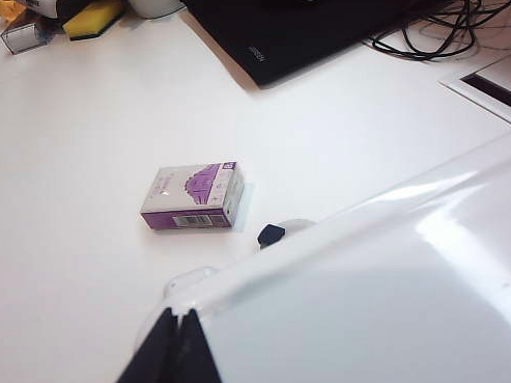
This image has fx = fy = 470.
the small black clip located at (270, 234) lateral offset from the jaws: Right by 37mm.
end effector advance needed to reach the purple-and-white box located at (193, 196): 241mm.
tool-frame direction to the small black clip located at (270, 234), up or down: Down.
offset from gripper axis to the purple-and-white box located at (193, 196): Left by 22mm, then down by 154mm.
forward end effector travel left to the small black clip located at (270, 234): 196mm.
